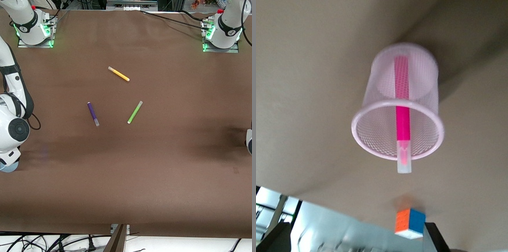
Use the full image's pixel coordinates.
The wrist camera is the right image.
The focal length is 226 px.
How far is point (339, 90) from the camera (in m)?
0.306
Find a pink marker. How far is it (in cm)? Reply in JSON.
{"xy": [402, 111], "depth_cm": 22.9}
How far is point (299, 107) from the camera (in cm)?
34.5
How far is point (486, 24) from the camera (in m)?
0.211
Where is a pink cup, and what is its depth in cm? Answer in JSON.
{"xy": [376, 94], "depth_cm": 20.1}
